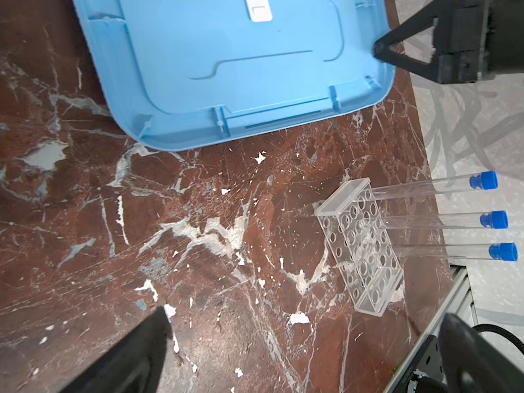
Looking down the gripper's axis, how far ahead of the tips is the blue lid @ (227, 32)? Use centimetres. 19.8cm
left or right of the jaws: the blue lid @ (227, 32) Left
